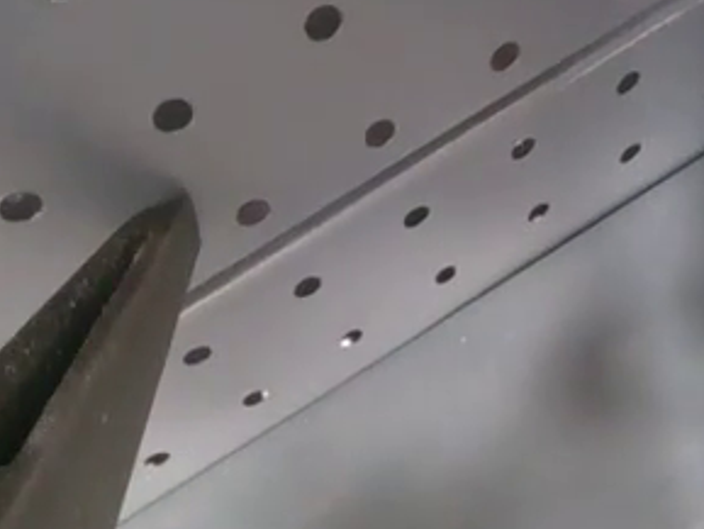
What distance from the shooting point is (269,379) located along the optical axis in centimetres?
17.4

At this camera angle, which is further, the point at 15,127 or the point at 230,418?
the point at 230,418

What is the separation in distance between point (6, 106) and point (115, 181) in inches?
0.77

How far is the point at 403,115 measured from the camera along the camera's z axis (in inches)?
5.37

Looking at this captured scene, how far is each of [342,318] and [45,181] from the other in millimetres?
71

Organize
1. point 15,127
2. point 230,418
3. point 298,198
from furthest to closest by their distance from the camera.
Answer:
point 230,418 → point 298,198 → point 15,127

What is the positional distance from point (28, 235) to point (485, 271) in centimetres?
9.7

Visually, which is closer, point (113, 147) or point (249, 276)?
point (113, 147)

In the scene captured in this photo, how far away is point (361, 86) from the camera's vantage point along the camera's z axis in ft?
0.420

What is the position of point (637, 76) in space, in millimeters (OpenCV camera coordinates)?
(57, -38, 154)

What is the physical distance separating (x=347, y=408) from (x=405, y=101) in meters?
0.078

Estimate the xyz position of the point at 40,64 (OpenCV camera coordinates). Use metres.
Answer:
(-0.038, -0.025, 0.104)

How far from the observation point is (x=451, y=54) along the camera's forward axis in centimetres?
13.1

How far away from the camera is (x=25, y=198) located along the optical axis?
117 mm

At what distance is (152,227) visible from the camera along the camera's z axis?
0.119 m

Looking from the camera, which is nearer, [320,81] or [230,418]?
[320,81]

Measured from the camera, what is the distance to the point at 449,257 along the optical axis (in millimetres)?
171

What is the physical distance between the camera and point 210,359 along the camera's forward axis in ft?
0.530

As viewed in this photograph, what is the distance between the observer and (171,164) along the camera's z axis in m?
0.124

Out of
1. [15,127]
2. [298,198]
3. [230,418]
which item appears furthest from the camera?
[230,418]

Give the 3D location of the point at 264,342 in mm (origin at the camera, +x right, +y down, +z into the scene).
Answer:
(-17, 16, 165)

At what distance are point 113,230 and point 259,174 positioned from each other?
2.4cm

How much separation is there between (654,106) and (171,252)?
0.105 m
